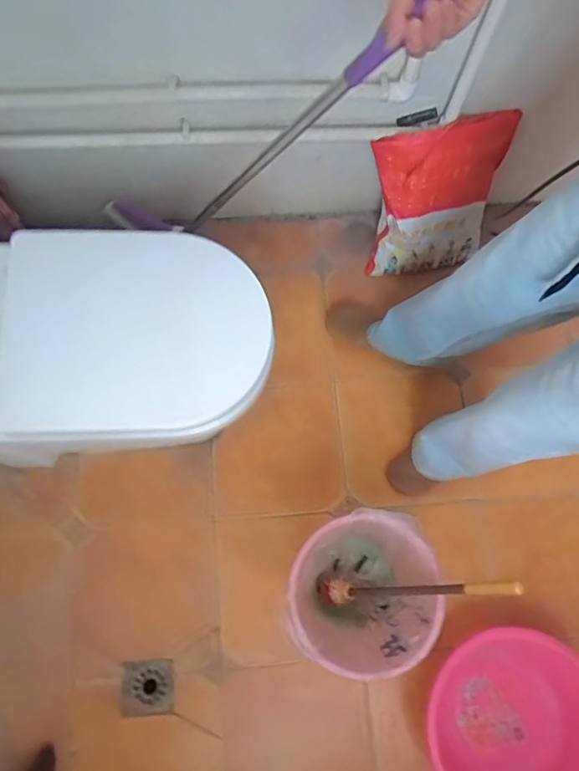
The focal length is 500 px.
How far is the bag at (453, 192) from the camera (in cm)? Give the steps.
Endpoints: (455, 119), (455, 266)
Real size ≈ 32.4 cm
Apparent size = 266 - 119 = 147 px
Depth = focal length * real size / apparent size = 500 * 32.4 / 147 = 110.2 cm
